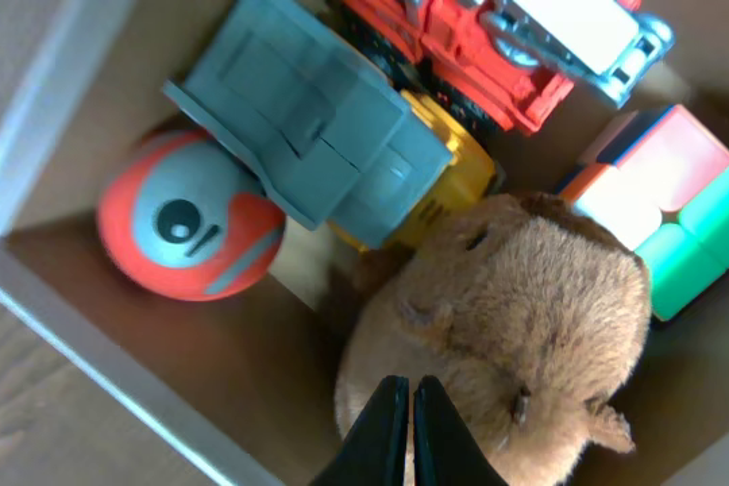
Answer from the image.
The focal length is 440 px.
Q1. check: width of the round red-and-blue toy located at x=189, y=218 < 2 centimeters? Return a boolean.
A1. false

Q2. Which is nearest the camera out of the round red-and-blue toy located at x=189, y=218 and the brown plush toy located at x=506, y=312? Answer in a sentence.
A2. Of the round red-and-blue toy located at x=189, y=218 and the brown plush toy located at x=506, y=312, nearest the camera position is the brown plush toy.

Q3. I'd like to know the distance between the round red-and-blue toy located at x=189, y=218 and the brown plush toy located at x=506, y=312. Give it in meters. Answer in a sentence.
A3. The distance from the round red-and-blue toy located at x=189, y=218 to the brown plush toy located at x=506, y=312 is 0.097 meters.

